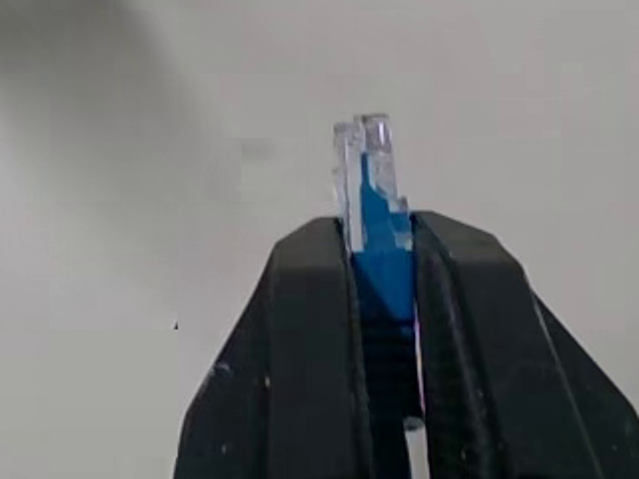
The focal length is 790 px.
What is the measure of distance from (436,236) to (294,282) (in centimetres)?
1.9

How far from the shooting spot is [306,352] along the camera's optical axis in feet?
0.23

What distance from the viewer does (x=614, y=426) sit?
0.07 metres

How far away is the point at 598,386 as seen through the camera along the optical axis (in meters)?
0.07

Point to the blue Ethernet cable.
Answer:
[368,216]

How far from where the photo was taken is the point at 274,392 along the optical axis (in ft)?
0.22

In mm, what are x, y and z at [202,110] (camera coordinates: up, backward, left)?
(31, -186, 28)

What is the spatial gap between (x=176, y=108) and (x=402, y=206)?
0.10 m

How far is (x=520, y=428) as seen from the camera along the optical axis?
0.06m

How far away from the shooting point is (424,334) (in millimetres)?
85

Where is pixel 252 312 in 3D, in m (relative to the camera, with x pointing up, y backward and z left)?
(-0.007, -0.077, 0.007)

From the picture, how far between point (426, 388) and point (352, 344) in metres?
0.02

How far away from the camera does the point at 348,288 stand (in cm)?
7.6

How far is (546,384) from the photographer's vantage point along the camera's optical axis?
67 millimetres
